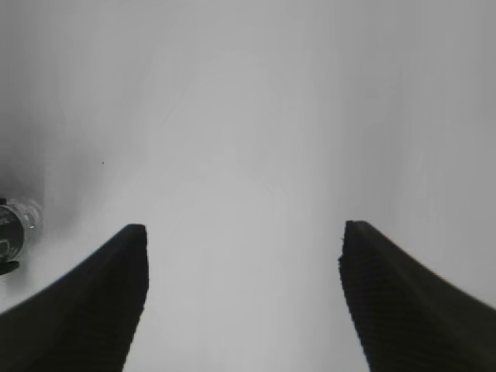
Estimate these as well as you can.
How far must the arm move sideways so the gripper is aligned with the bottle at pixel (14,228), in inches? left: 8.4 inches
